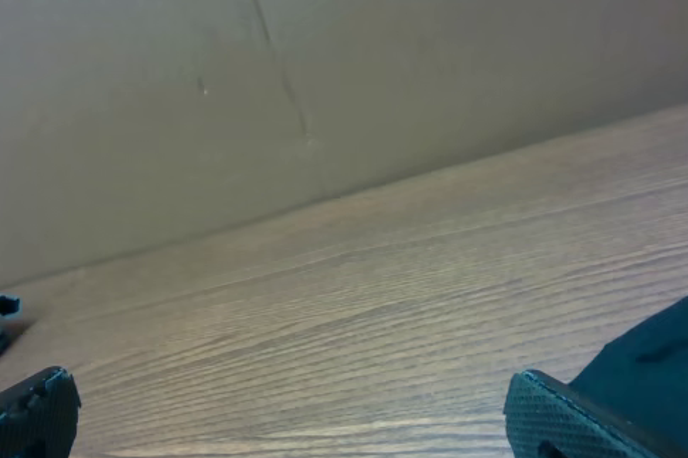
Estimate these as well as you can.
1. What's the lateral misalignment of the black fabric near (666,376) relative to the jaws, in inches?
About 8.1 in right, I think.
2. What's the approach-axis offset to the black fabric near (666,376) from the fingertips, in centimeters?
The black fabric near (666,376): 12.2 cm.
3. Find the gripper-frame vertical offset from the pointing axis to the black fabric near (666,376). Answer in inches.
It's 4.2 in down in the gripper's frame.
